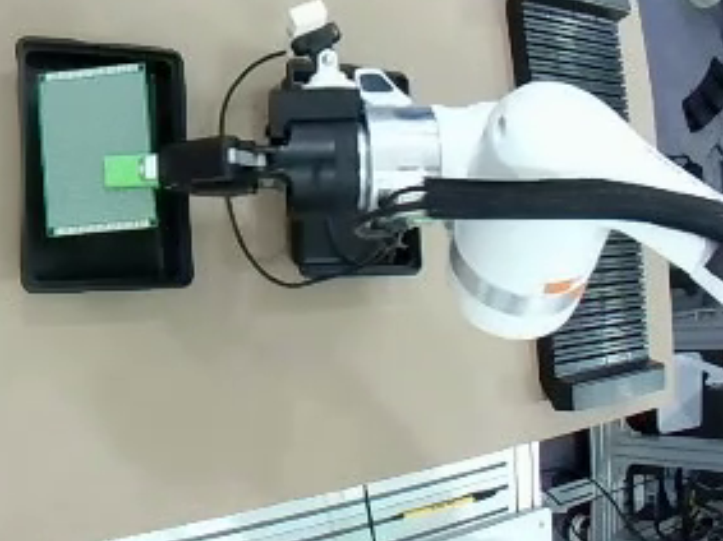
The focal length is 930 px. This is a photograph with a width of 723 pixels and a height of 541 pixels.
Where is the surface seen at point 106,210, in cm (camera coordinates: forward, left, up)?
(62.5, 17.7, 4.3)

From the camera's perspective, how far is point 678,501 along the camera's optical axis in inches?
89.41

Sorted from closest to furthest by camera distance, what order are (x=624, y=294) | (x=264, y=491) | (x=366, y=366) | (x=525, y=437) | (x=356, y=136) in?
1. (x=356, y=136)
2. (x=264, y=491)
3. (x=366, y=366)
4. (x=525, y=437)
5. (x=624, y=294)

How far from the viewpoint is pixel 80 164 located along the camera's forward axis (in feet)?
2.04

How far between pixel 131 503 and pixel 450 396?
351mm

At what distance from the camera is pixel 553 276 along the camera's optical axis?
591 mm

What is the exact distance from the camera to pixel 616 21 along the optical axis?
1.09 m

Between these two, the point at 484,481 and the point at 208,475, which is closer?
the point at 208,475

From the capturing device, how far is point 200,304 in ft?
2.44

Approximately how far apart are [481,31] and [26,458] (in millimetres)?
637

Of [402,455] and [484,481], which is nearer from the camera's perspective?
[402,455]

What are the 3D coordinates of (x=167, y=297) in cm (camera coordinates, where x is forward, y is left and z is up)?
(72.5, 15.4, -2.1)

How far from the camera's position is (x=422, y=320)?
892mm

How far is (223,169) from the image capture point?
1.937 ft

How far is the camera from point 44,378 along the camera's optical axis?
2.154 feet

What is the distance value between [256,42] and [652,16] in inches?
92.89

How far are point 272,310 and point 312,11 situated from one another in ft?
0.88

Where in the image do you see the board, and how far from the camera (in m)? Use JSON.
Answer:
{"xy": [85, 149], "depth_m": 0.622}
